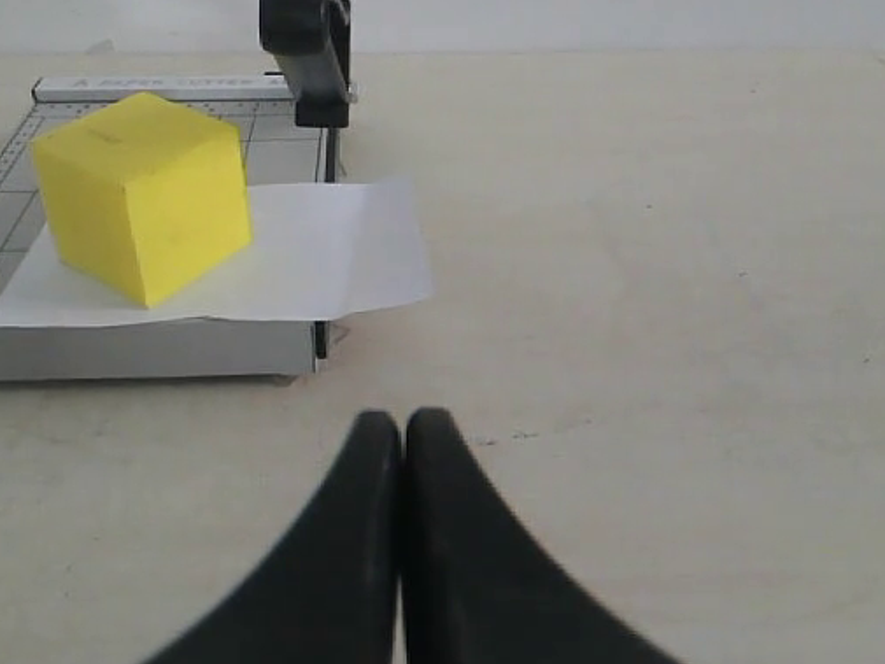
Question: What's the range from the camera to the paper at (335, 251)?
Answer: 39.8 cm

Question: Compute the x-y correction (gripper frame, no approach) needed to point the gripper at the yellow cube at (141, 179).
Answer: Left 9.9 cm, then down 2.1 cm

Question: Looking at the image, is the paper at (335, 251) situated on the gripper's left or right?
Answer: Left

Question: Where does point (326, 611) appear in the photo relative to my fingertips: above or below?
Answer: Below

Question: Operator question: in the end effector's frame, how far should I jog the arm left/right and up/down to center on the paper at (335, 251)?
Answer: Left 2.8 cm, then down 6.9 cm

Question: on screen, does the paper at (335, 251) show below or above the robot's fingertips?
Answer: Above

